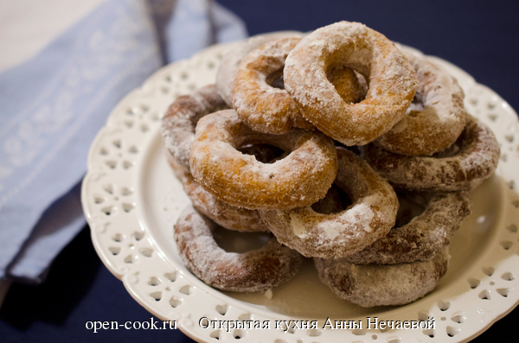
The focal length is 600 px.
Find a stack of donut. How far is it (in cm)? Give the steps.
Position in the image: (328, 164)
Edges: (169, 159), (494, 169)
Span in pixels = sqrt((494 - 169)**2 + (169 - 159)**2) = 325 px
Physical span ~ 18.7 cm
Depth = focal length * physical span / span in pixels = 600 * 18.7 / 325 = 34.5 cm
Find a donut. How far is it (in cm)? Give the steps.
Position in the image: (254, 174)
Edges: (192, 151), (334, 177)
Span in pixels = sqrt((334 - 192)**2 + (177 - 151)**2) = 144 px
Physical span ~ 7.7 cm
Depth = focal length * physical span / span in pixels = 600 * 7.7 / 144 = 32.1 cm
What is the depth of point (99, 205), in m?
0.397
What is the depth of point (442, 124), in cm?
35.3
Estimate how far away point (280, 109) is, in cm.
33.2
